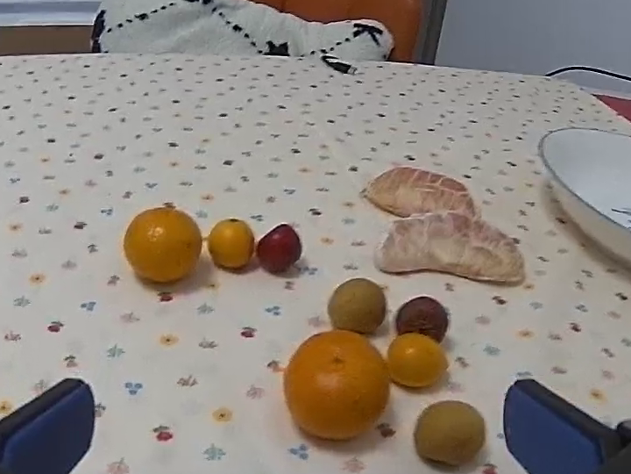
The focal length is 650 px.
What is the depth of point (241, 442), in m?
0.24
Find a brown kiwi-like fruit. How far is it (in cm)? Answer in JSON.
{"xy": [450, 433], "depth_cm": 23.9}
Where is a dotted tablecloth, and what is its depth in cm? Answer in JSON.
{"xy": [29, 190], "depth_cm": 38.1}
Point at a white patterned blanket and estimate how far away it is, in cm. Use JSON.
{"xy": [239, 32], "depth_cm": 98.8}
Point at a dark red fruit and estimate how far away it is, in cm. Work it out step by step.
Position in the image: (421, 319)
Edge pixels: (396, 312), (449, 322)
Size in the image = √((449 - 396)² + (322 - 312)²) = 54 px
Actual size ≈ 2.5 cm
Distance from the camera = focal length × actual size / size in the image = 650 × 2.5 / 54 = 30.1 cm
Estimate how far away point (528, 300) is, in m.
0.35
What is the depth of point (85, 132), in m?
0.46
